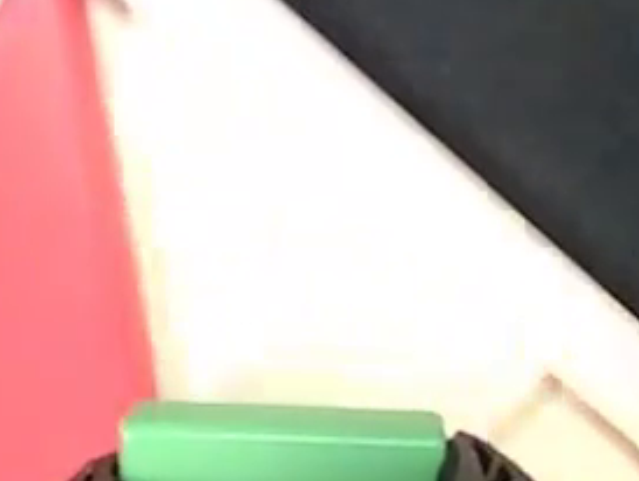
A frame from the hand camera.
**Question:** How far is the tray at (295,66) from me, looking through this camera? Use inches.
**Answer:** I'd estimate 5 inches.

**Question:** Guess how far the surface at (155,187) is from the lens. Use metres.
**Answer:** Its depth is about 0.13 metres.

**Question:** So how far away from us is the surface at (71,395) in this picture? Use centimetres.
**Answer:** Close to 13 centimetres.

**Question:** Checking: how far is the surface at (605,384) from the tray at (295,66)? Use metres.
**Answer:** About 0.06 metres.

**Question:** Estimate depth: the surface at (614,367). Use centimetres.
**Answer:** I'd estimate 13 centimetres.

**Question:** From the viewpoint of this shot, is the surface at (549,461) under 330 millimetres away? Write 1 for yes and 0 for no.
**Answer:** 1

